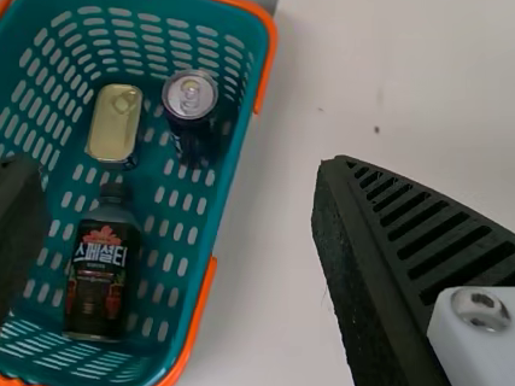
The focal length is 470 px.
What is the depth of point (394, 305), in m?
0.074
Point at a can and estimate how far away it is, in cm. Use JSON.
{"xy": [189, 94], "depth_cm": 46.6}
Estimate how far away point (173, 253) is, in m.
0.553
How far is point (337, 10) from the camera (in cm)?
51.7
